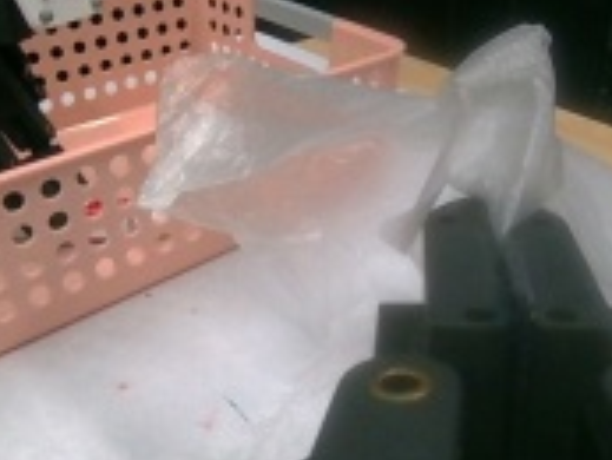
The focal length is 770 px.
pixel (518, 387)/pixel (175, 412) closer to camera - pixel (518, 387)
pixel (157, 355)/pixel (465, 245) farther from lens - pixel (157, 355)
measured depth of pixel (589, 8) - 158.5 cm
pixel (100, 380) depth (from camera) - 33.0 cm
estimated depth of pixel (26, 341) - 35.0 cm
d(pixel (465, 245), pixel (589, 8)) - 166.9 cm
